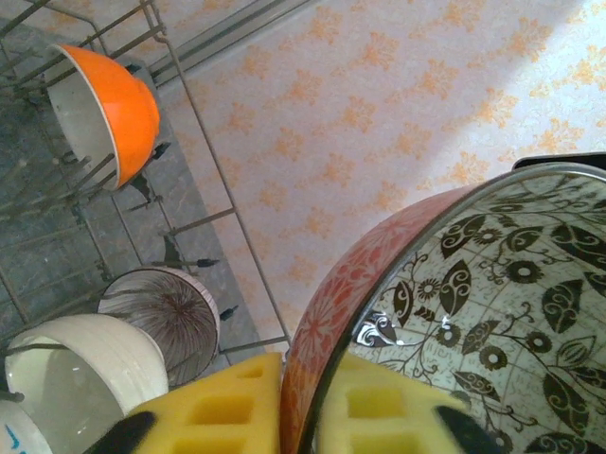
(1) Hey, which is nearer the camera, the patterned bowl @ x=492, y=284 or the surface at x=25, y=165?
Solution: The patterned bowl @ x=492, y=284, it seems.
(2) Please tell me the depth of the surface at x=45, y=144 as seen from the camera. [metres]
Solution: Close to 0.384 m.
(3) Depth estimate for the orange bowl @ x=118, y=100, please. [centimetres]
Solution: It's 28.0 cm away.
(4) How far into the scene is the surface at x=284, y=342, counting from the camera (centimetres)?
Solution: Approximately 71.0 cm.
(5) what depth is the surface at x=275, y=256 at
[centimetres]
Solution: Estimated at 67.4 cm.
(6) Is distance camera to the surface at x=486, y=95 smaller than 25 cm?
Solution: No
